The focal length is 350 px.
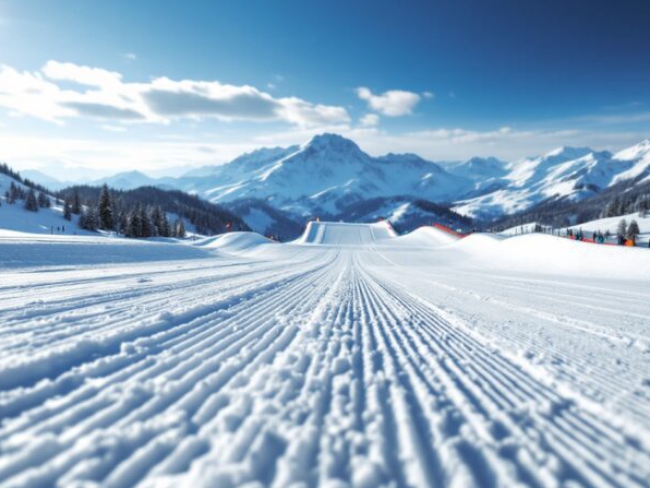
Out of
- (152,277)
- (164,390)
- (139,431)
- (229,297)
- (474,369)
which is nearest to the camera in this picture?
(139,431)

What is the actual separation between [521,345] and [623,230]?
2730 inches

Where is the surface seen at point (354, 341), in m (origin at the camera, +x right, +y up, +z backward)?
(0.43, -1.38, -4.88)

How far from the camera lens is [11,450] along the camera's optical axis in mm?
2215

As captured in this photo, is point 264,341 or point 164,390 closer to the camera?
point 164,390

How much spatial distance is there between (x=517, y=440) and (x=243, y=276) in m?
10.8

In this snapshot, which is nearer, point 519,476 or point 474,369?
point 519,476

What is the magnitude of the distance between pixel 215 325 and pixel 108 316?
1645 mm

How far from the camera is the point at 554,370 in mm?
3579

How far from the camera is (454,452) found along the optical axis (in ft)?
7.26

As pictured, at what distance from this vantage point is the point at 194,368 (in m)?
3.62

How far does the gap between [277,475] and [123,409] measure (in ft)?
4.72

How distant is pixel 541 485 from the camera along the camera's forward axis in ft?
6.27

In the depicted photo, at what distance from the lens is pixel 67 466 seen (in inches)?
81.7

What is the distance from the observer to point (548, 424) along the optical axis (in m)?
2.56

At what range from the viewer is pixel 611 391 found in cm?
305

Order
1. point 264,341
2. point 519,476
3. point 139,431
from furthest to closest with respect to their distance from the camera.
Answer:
point 264,341, point 139,431, point 519,476

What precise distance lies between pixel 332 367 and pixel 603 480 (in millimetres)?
2417

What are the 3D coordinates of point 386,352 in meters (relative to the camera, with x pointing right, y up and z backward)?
(0.79, -1.38, -4.38)

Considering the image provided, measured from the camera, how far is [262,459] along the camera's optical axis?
2182mm

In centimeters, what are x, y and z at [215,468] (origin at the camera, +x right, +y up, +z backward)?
(-64, -132, -204)

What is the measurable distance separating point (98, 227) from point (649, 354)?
2315 inches
